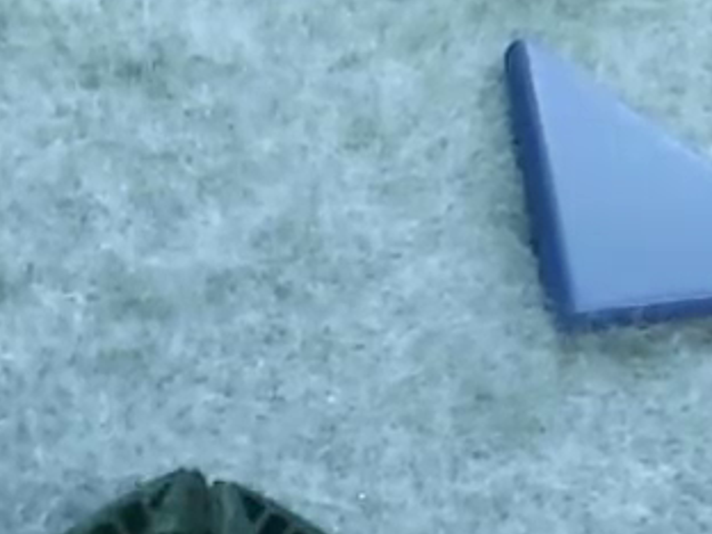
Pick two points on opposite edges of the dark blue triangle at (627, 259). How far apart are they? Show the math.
True size ≈ 3.3 cm
Endpoints: (581, 329), (697, 156)
Size in pixels = √((697 − 581)² + (329 − 156)²) = 208 px
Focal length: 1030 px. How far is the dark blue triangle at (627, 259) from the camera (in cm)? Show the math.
Distance from the camera = focal length × true size / size in pixels = 1030 × 3.3 / 208 = 16.3 cm
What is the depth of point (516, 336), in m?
0.157
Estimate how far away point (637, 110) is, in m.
0.169
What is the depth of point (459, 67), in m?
0.169
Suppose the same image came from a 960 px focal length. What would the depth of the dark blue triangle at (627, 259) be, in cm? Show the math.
Distance from the camera = focal length × true size / size in pixels = 960 × 3.3 / 208 = 15.2 cm
